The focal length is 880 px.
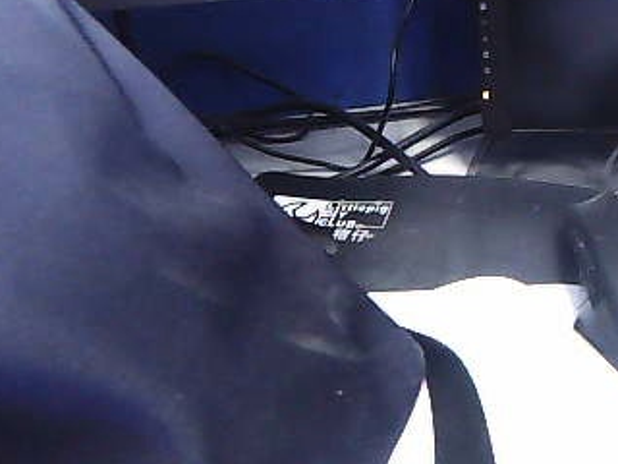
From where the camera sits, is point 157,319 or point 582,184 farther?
point 582,184

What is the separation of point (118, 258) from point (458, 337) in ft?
0.75

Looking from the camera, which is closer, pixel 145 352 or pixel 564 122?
pixel 145 352

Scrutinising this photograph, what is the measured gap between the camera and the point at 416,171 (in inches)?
20.97

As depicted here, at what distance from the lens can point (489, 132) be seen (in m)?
0.53

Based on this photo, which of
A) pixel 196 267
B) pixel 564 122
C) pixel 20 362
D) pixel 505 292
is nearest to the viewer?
pixel 20 362

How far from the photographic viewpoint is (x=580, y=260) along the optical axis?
1.304 feet

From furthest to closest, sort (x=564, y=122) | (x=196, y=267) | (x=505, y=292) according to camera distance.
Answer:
(x=564, y=122) > (x=505, y=292) > (x=196, y=267)

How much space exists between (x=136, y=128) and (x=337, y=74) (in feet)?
1.35

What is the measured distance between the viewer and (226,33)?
2.045 ft

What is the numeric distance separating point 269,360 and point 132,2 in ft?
0.93

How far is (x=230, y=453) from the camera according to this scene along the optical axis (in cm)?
18.9

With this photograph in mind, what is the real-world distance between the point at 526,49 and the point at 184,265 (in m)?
0.34

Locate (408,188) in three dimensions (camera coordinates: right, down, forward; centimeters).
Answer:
(5.8, -2.5, 50.6)

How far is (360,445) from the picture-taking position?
8.78 inches

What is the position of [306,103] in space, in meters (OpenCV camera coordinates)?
(-0.002, -0.093, 0.636)

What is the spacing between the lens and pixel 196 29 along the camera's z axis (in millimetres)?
622

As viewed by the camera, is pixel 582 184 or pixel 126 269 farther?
pixel 582 184

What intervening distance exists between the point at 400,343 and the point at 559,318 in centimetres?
16.9

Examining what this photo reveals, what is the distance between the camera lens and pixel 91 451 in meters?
0.17

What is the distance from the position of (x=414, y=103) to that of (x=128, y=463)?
19.36 inches

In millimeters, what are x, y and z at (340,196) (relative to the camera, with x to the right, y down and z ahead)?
(18, -21, 511)

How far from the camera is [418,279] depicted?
1.431ft
